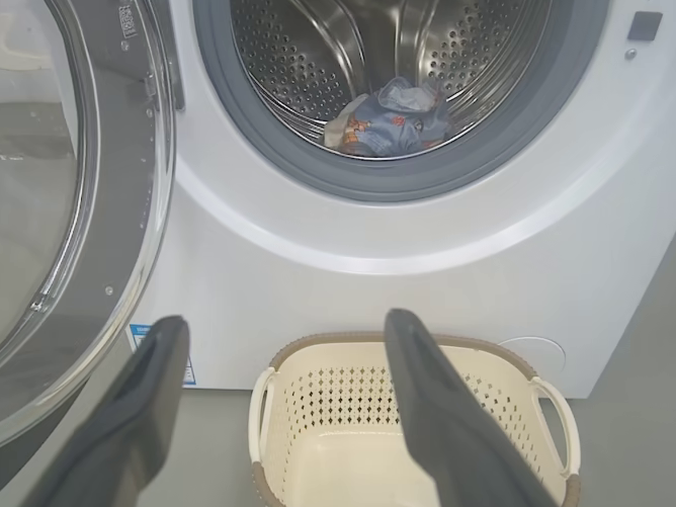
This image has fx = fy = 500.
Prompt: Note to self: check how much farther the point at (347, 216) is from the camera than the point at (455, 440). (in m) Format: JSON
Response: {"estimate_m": 0.424}

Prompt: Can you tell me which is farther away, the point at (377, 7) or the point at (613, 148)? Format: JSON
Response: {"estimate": "point at (377, 7)"}

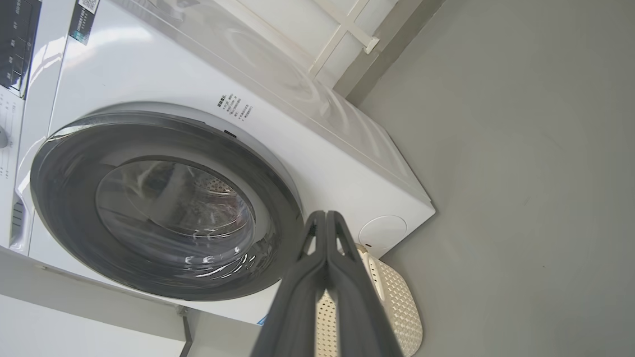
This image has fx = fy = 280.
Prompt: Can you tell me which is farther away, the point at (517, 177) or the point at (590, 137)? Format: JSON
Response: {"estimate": "point at (517, 177)"}

